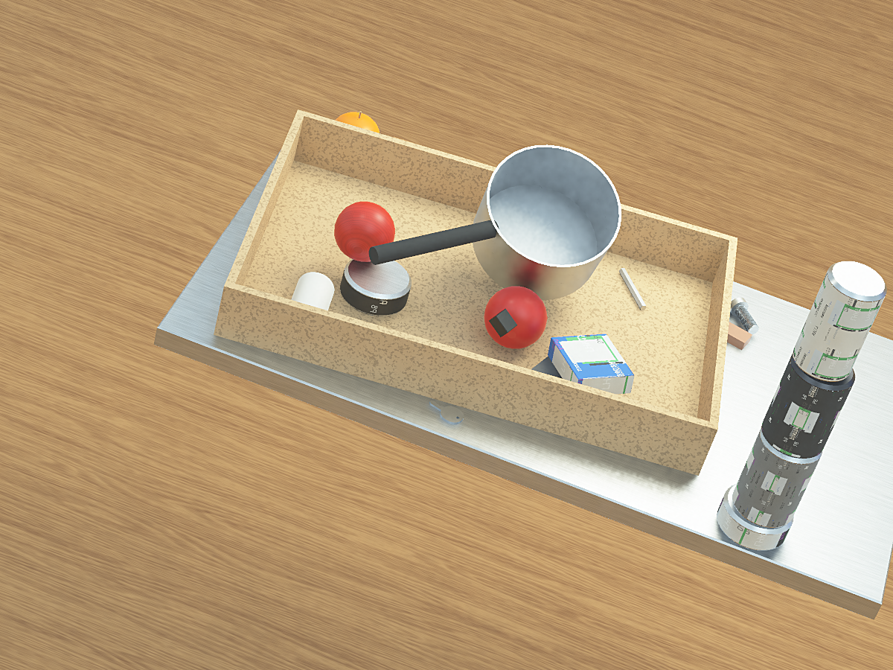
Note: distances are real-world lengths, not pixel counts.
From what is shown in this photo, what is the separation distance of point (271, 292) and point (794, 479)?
677 mm

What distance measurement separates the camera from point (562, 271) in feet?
8.733

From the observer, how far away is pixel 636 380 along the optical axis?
272.1 cm

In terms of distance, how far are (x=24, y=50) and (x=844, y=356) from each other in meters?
2.246

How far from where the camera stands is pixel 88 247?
3750 millimetres

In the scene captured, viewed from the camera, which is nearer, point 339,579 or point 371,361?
point 371,361

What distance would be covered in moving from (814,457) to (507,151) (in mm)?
1903

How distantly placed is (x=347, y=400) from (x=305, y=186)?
40.8 cm

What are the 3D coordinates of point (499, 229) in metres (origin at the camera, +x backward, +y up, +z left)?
(-2.761, 0.132, -0.067)

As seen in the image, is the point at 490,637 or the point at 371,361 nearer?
the point at 371,361

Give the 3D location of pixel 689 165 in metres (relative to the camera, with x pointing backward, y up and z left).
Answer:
(-4.386, 0.338, -0.485)

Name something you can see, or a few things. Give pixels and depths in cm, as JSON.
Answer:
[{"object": "can", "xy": [839, 321], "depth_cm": 232.8}]

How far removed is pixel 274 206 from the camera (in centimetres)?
281.0

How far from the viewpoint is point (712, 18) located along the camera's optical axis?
191.58 inches

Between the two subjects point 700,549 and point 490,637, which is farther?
point 490,637

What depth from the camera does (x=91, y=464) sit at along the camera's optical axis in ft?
11.000

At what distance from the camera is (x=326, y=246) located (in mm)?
2784

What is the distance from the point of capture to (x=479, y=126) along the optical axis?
4317mm
